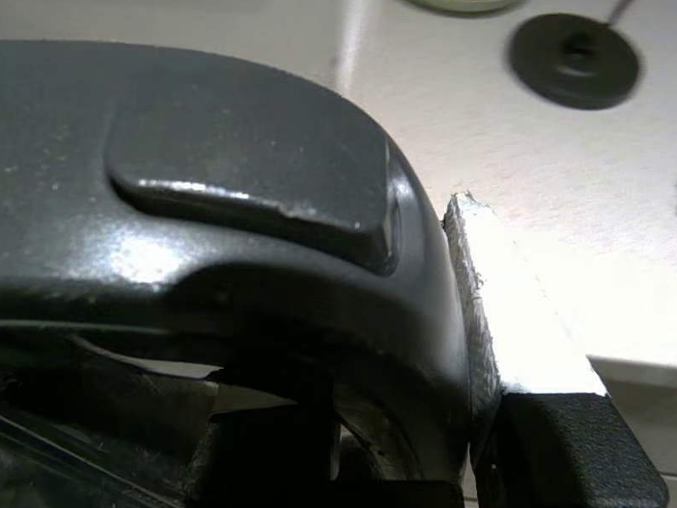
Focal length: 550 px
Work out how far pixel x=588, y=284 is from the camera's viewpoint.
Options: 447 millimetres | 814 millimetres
447 millimetres
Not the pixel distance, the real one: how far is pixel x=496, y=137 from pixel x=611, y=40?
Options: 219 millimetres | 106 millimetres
219 millimetres
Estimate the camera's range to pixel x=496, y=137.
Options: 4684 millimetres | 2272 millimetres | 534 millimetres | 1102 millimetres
534 millimetres
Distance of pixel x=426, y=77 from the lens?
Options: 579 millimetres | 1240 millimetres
579 millimetres
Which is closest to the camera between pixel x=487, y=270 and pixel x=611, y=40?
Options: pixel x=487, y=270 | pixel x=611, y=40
pixel x=487, y=270
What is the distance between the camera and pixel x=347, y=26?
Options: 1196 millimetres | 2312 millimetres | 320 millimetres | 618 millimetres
618 millimetres
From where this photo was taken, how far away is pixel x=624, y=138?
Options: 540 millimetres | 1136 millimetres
540 millimetres
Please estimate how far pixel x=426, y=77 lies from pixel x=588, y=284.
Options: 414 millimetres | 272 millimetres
272 millimetres
